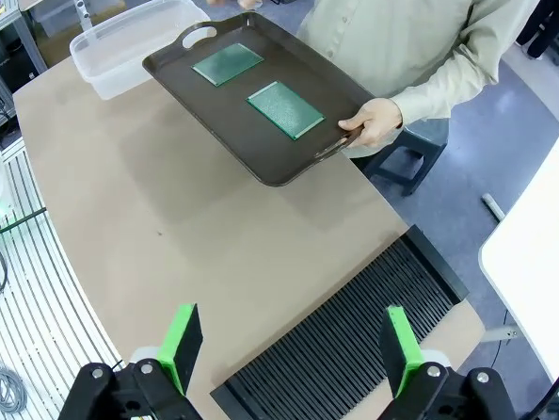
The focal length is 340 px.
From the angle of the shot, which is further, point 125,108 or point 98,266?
point 125,108

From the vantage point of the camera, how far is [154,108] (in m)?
0.710

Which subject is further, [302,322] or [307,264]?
[307,264]

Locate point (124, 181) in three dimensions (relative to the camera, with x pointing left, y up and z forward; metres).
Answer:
(0.315, 0.060, 0.638)

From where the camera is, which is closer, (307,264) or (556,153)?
(307,264)

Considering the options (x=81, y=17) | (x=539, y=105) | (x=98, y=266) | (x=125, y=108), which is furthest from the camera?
(x=539, y=105)

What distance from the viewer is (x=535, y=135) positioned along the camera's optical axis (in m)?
2.104

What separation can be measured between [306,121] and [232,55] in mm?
216

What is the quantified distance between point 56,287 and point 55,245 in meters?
0.104

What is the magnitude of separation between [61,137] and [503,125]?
8.608 ft

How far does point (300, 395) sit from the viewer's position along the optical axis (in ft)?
1.670

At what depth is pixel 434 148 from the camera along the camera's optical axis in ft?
4.547

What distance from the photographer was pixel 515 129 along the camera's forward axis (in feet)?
6.815

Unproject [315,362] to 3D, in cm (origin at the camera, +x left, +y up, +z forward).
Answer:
(-6.1, -25.9, 53.4)

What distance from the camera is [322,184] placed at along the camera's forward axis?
2.251ft

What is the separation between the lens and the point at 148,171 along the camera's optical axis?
2.136 ft

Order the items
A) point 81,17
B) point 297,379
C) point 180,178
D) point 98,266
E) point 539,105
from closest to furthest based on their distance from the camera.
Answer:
point 297,379
point 98,266
point 180,178
point 81,17
point 539,105

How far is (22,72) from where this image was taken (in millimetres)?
1489

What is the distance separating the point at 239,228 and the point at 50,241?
0.494m

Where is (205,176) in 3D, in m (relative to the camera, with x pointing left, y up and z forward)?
(0.147, 0.067, 0.661)

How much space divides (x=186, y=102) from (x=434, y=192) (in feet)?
5.206

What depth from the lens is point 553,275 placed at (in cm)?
65.7

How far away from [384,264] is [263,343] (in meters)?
0.266
